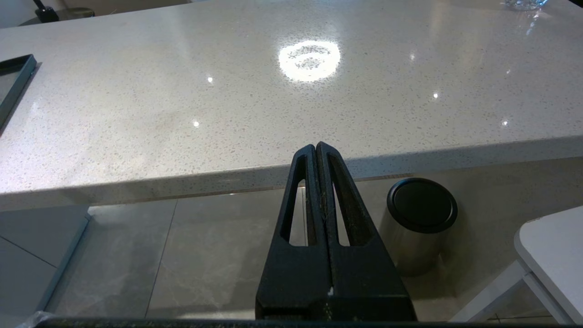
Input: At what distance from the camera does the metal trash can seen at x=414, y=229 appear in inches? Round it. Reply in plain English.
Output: 33 inches from the camera.
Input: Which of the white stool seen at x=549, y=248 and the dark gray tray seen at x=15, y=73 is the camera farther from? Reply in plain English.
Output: The dark gray tray is more distant.
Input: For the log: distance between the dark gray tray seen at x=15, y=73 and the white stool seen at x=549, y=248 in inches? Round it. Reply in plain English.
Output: I get 36 inches.
